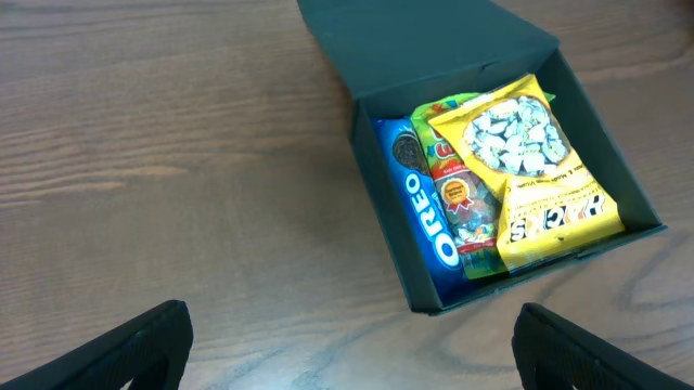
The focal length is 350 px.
In the end effector frame, what up/down move lines me up with the box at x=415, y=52? Tell me briefly. Answer: Looks like 48 mm up.
Left or right of the claw is the Oreo packet at x=398, y=141? Tell me briefly. Answer: Right, no doubt.
How much left-right adjustment before the fingers are lined up with the box? Tell me briefly. Answer: 63 mm right.
What's the approach-axis offset to the box from the fingertips? Tell me briefly. Answer: The box is 288 mm ahead.
